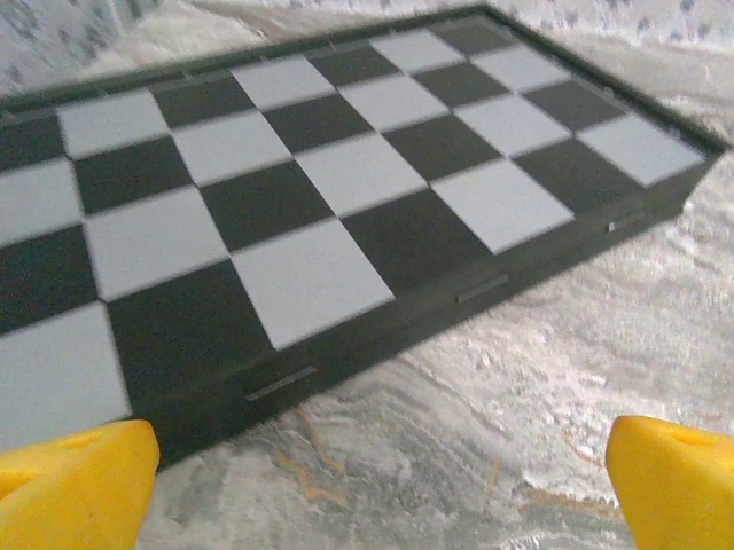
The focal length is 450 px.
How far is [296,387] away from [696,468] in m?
0.111

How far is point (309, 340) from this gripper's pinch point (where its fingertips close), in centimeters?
4.6

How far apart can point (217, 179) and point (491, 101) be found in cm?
13.4

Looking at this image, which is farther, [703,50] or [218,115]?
[703,50]

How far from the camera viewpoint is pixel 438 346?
17.7 cm

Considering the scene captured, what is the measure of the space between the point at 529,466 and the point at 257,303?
0.342 feet

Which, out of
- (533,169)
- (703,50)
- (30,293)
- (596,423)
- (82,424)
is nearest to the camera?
(82,424)

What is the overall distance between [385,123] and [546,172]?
0.072m

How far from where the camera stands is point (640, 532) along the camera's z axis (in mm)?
83

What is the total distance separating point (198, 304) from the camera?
13.7cm

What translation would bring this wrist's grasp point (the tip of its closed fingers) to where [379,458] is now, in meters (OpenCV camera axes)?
(0.001, 0.026, 0.057)

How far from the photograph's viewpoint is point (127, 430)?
8.5 cm

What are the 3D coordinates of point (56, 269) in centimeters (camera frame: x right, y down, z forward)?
(-10.1, -0.2, 14.3)

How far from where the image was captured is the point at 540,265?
182 millimetres

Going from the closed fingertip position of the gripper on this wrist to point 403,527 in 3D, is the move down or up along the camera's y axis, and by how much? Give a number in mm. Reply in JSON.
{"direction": "down", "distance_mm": 42}

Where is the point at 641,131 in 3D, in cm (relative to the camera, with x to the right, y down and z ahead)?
(12.4, -6.7, 20.6)

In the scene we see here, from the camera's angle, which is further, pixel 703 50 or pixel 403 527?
pixel 703 50

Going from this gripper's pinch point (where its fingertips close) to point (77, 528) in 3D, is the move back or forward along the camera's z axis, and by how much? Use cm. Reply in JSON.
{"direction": "back", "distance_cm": 2.2}

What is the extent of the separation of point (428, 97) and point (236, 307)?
0.142 m

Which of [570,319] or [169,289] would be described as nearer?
[169,289]

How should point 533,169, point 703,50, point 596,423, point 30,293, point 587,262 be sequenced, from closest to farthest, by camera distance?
1. point 30,293
2. point 596,423
3. point 533,169
4. point 587,262
5. point 703,50

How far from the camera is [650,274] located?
0.205m

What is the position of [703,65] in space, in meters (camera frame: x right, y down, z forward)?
(0.252, -0.160, 0.339)

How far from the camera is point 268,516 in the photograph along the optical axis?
137 mm

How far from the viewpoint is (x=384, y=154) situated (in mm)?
187

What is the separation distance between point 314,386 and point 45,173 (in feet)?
0.436

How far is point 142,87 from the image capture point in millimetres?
214
